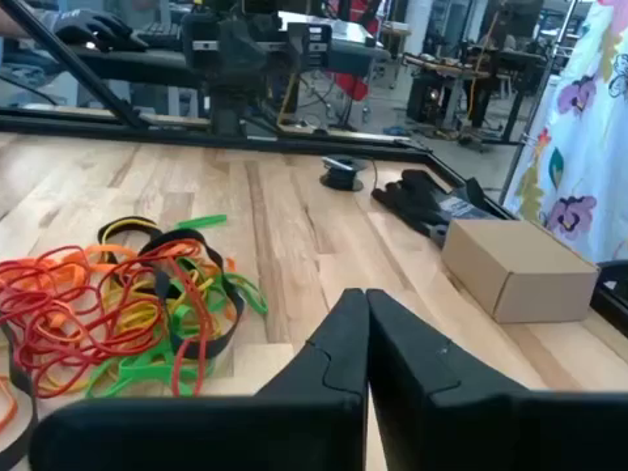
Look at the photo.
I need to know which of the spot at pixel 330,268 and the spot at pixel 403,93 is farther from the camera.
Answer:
the spot at pixel 403,93
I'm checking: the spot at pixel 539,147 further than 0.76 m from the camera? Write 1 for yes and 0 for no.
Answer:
1
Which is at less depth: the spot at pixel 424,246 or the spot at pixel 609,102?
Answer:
the spot at pixel 424,246
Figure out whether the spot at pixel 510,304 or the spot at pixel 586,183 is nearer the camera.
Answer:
the spot at pixel 510,304
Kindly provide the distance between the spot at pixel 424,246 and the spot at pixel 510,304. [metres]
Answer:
0.14 m
